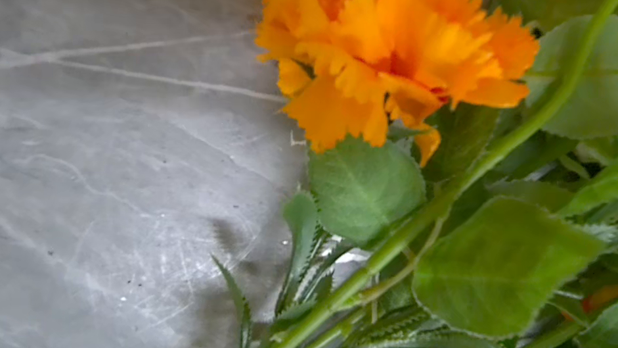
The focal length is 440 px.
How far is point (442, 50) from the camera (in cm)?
9.3
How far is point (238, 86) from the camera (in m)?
0.142
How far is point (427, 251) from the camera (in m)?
0.137
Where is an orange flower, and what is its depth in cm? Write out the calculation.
Location: (385, 43)
Edge pixels: (260, 46), (524, 72)
Span in the image = sqrt((524 - 260)^2 + (72 - 46)^2) = 265 px
Physical span: about 6.3 cm
Depth = focal length * physical span / span in the image = 440 * 6.3 / 265 = 10.5 cm
